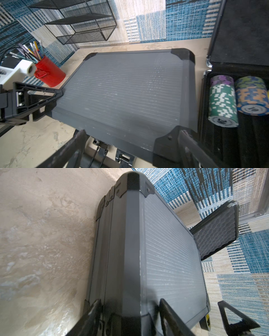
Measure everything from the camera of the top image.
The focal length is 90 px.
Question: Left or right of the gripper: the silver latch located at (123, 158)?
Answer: Left.

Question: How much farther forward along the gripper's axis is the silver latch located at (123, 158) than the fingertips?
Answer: 0.037 m.

